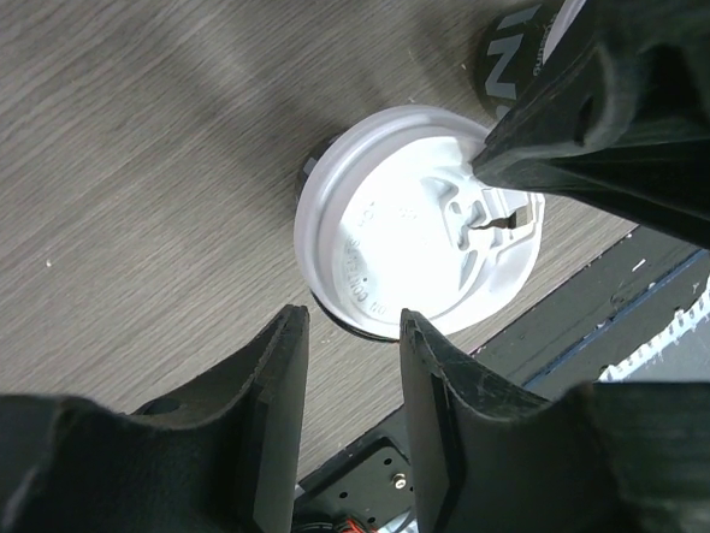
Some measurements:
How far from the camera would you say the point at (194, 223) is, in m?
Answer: Close to 0.247 m.
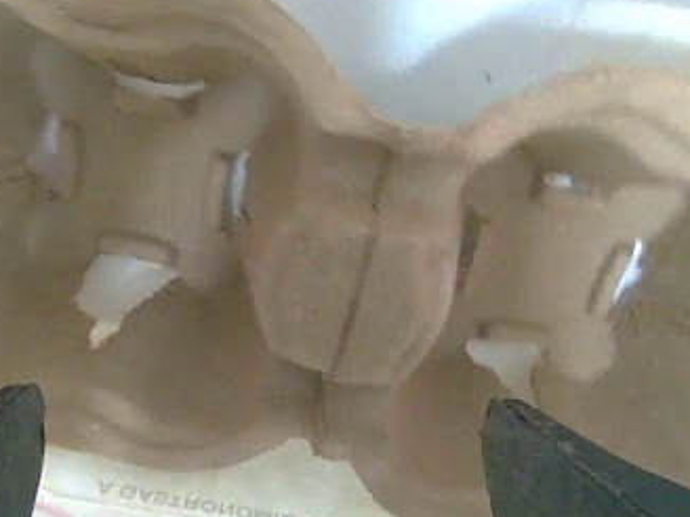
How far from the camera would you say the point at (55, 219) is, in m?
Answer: Close to 0.176 m.
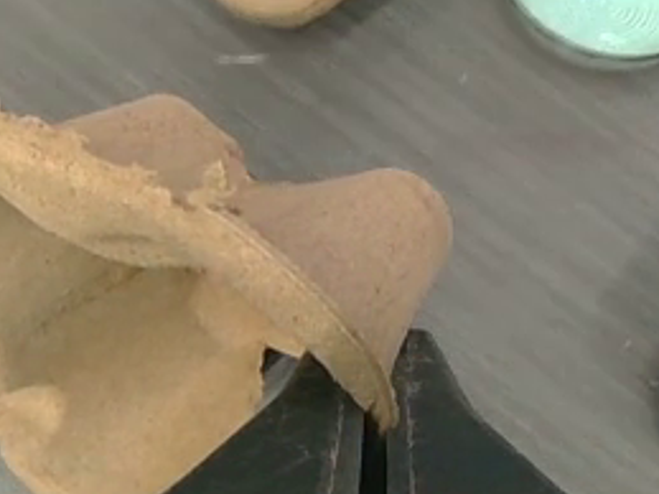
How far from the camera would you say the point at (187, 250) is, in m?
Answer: Close to 0.108 m.
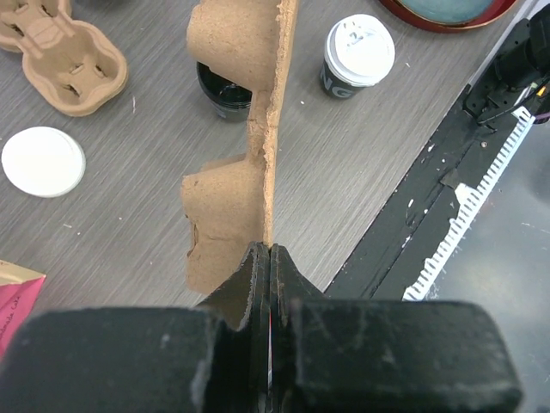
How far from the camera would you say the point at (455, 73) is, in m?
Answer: Close to 0.542 m.
